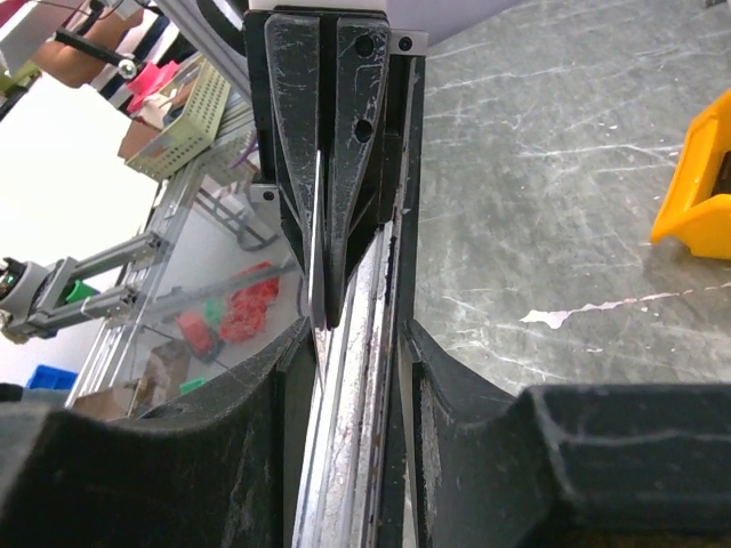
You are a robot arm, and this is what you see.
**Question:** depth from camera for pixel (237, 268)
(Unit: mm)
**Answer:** Approx. 655 mm

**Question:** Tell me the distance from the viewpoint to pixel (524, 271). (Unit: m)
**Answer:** Approx. 0.404 m

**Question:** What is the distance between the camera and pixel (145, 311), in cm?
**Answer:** Approx. 73.0 cm

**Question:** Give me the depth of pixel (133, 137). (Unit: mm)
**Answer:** Approx. 940 mm

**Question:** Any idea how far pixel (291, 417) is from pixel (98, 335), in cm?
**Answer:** Approx. 80.0 cm

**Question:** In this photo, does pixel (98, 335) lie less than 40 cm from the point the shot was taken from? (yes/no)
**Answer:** No

